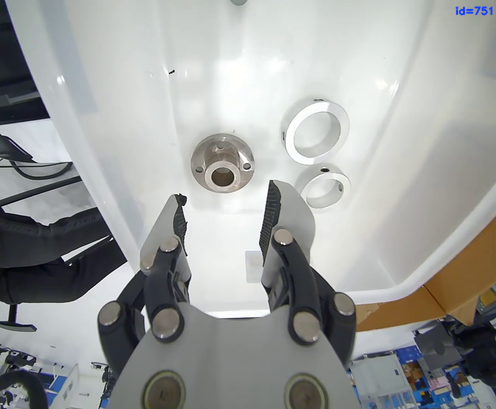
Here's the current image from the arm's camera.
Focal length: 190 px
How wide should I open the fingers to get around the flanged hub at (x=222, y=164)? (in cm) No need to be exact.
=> 6cm.
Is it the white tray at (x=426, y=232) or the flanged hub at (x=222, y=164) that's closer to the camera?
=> The flanged hub.
